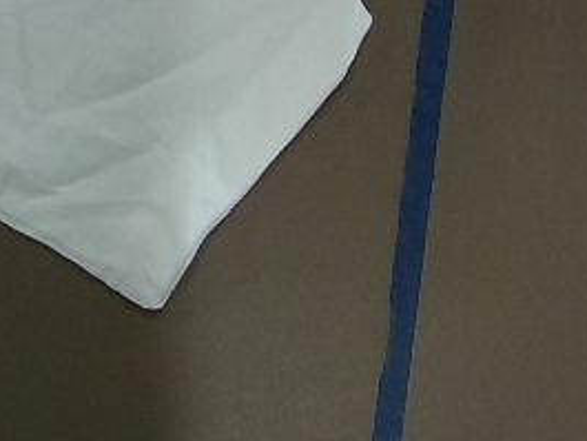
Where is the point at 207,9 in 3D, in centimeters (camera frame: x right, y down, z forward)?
(-2.9, -7.0, 33.7)

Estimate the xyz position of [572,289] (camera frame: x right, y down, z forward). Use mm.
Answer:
(94, 23, 356)

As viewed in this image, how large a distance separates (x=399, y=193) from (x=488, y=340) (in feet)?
0.194

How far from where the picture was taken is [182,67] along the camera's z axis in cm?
33.9

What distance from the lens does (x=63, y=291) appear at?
1.157 feet

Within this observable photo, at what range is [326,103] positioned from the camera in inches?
13.59

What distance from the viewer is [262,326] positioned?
35.6 cm

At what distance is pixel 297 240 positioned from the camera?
0.352 metres

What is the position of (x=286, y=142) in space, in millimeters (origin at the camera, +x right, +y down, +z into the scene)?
(-2, -26, 343)

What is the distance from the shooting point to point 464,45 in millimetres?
343

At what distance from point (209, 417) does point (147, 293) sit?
49 mm

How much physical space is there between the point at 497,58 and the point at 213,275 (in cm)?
12.0

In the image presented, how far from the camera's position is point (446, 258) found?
353mm

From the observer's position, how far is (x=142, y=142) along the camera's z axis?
342 mm

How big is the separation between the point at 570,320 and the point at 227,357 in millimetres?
118

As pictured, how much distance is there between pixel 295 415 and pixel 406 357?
43 mm

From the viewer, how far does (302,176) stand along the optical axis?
0.349 metres

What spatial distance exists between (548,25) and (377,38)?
5.6 centimetres
